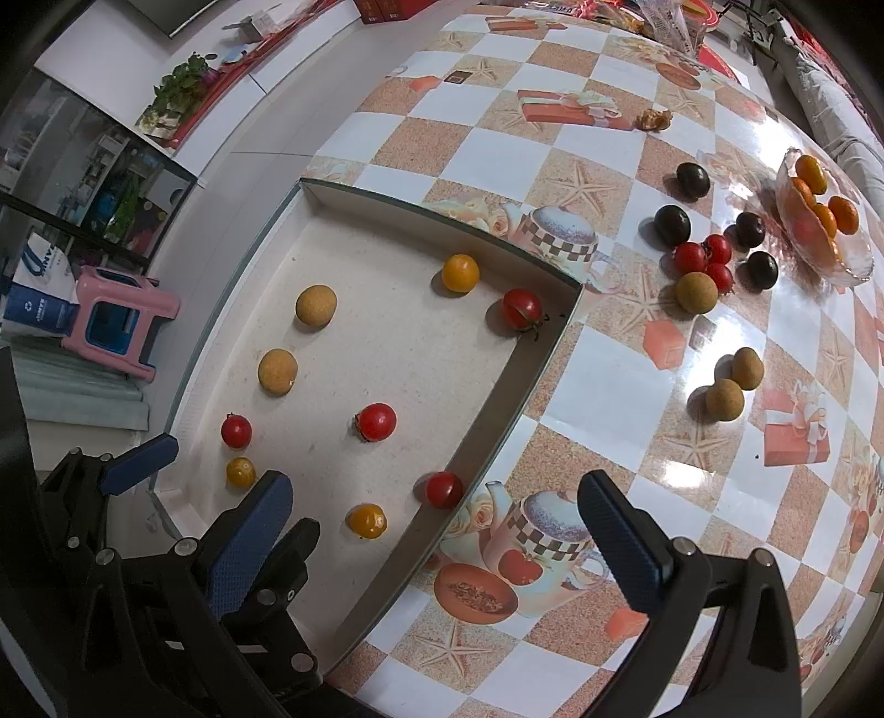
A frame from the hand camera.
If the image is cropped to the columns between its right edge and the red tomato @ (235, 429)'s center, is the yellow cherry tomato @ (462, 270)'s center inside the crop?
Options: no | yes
yes
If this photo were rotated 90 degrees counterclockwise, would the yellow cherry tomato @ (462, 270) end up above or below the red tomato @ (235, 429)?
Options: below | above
above
